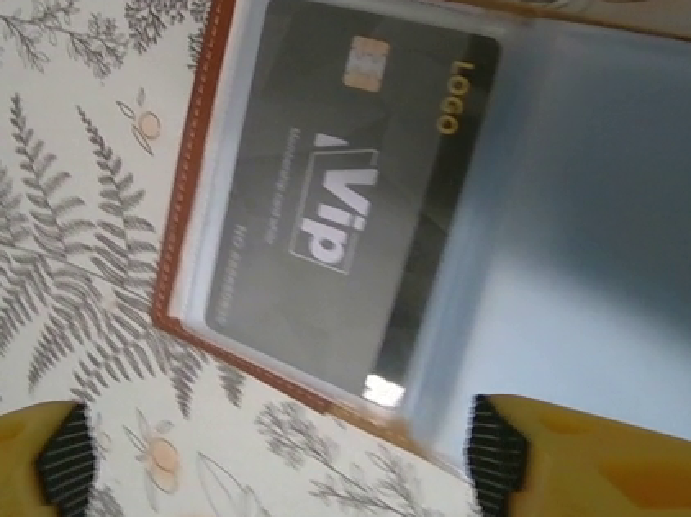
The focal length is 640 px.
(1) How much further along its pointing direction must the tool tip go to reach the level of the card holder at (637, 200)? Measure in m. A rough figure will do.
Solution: 0.03 metres
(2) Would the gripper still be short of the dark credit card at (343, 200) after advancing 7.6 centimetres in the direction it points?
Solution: no
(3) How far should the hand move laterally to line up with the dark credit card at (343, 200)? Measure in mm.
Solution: right by 15 millimetres
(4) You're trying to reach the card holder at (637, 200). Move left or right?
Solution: right
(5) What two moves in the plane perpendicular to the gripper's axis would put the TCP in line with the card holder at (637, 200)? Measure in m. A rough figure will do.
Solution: right by 0.07 metres / up by 0.02 metres
